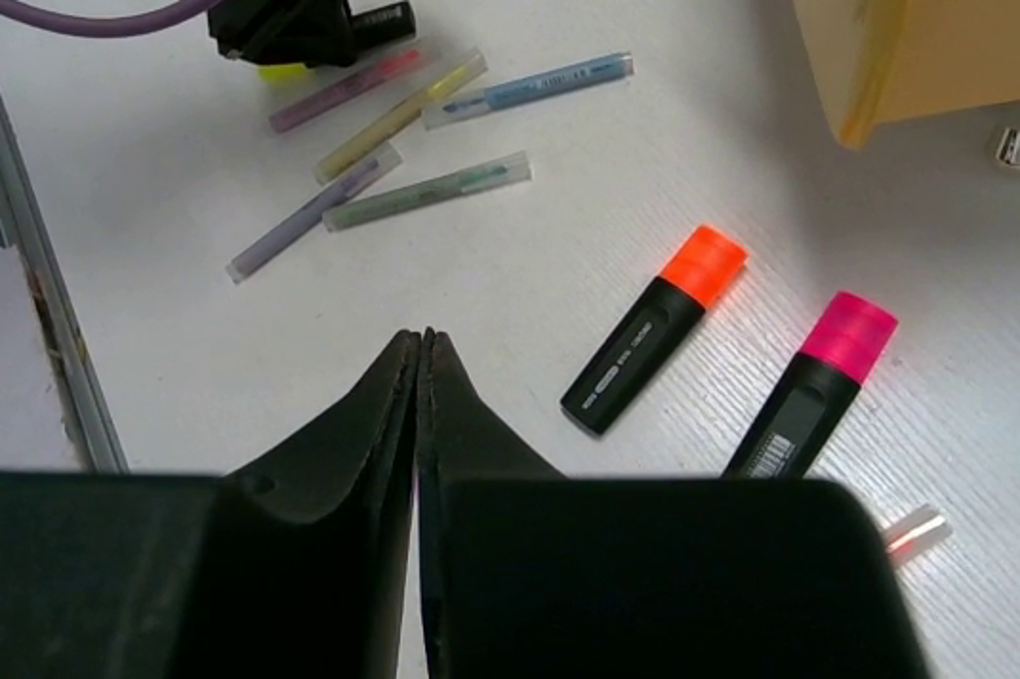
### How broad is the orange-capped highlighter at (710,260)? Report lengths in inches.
approx. 1.0 in

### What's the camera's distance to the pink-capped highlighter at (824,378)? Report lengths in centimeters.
approx. 29.7 cm

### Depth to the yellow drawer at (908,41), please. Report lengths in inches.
approx. 7.8 in

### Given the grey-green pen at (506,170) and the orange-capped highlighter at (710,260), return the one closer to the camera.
the orange-capped highlighter

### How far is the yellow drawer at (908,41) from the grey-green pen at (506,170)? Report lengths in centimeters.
approx. 22.0 cm

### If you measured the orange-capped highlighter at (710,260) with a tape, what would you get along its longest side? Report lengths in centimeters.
approx. 10.6 cm

